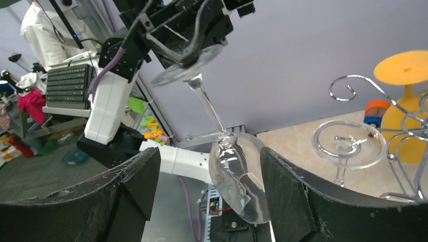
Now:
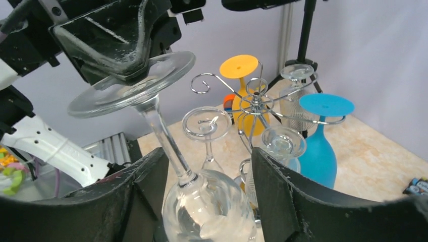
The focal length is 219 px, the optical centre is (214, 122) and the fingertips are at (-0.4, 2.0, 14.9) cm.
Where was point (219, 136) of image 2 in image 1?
[361, 164]
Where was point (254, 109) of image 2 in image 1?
[426, 133]
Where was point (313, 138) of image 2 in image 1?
out of view
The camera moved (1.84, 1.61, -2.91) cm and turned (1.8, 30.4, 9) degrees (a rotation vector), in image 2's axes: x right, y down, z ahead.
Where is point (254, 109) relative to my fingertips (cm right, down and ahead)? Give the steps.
Match in image 1: (426, 133)
Lens distortion: too large to triangulate
Depth by eye ~ 35.9 cm
Right of the camera = (x - centre x) * depth / focal length = (254 - 214) * 35.9 / 219 = 6.6 cm
Down from the camera = (y - centre y) * depth / focal length = (109 - 122) * 35.9 / 219 = -2.1 cm
Offset = (right, down, depth) - fingertips = (6.6, -2.1, 35.9) - (-0.4, 2.0, 14.9) = (7.0, -4.1, 21.0) cm
Is that point where the fingertips would close? no
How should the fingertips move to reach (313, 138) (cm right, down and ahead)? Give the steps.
Match in image 1: out of view, so can't triangulate
Depth by eye ~ 34.6 cm
Right of the camera ~ 15.8 cm
Down from the camera ~ 2.6 cm
Offset = (right, down, depth) - fingertips = (15.8, 2.6, 34.6) - (-0.4, 2.0, 14.9) = (16.2, 0.6, 19.7) cm
Is that point where the fingertips would close? no
